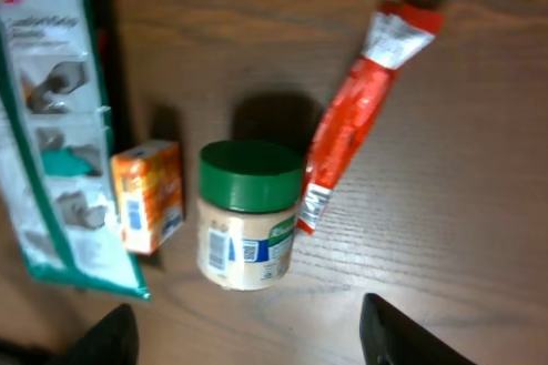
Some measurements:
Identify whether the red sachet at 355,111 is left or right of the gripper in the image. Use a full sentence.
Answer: To bring the tool in line with the red sachet at 355,111, nudge it right.
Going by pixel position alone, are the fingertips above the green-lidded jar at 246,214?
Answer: No.
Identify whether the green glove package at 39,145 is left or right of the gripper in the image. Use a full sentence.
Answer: To bring the tool in line with the green glove package at 39,145, nudge it left.
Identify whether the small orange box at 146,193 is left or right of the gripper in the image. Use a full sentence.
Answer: To bring the tool in line with the small orange box at 146,193, nudge it left.
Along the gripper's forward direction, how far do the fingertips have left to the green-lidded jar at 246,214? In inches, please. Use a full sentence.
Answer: Along the gripper's pointing direction, the green-lidded jar at 246,214 lies ahead of the fingertips by 4 inches.
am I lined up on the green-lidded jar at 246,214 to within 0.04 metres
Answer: yes
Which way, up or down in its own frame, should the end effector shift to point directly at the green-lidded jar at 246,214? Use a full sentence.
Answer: For pointing at the green-lidded jar at 246,214, the required vertical shift in gripper coordinates is down.
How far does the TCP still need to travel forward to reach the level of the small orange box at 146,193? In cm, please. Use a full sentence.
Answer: To be level with the small orange box at 146,193, the gripper must still advance 16 centimetres.
